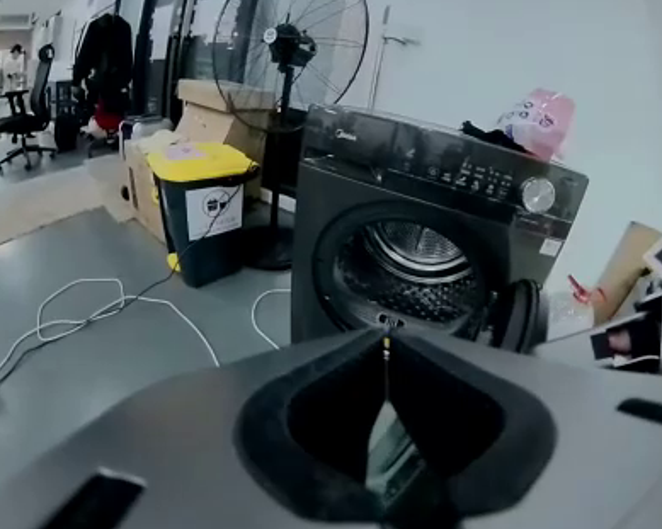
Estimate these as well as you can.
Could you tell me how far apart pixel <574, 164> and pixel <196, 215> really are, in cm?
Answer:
162.7 centimeters
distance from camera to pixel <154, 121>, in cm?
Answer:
136.7 centimeters
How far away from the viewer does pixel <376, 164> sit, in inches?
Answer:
18.3 inches
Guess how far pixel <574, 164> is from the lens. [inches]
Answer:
29.7 inches
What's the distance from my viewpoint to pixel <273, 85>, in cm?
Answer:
148.5 centimeters
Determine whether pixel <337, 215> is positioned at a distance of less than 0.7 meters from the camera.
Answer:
Yep
